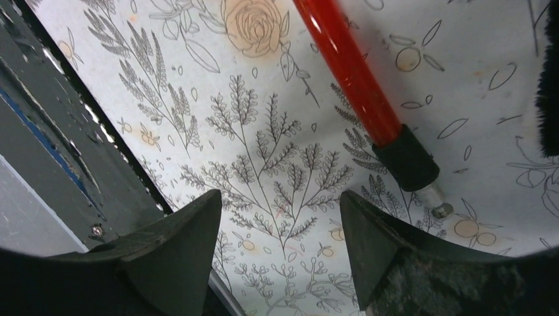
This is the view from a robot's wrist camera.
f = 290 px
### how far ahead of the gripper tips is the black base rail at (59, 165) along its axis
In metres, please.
Around 0.050 metres

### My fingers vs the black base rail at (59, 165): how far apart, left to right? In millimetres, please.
Left: 164 millimetres

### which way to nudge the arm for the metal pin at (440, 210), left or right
Right

